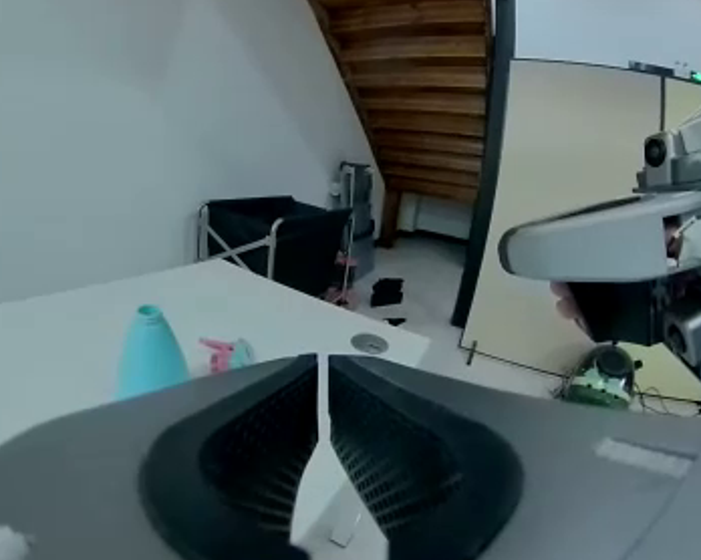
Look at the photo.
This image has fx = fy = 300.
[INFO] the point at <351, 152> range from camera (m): 2.62
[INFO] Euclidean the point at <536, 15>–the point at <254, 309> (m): 5.27
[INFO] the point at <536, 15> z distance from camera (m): 2.96
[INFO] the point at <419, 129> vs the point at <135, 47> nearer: point at <135, 47>
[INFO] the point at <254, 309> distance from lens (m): 0.60
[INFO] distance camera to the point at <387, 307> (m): 2.40
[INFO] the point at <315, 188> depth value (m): 2.28
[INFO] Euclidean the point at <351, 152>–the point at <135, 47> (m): 2.04
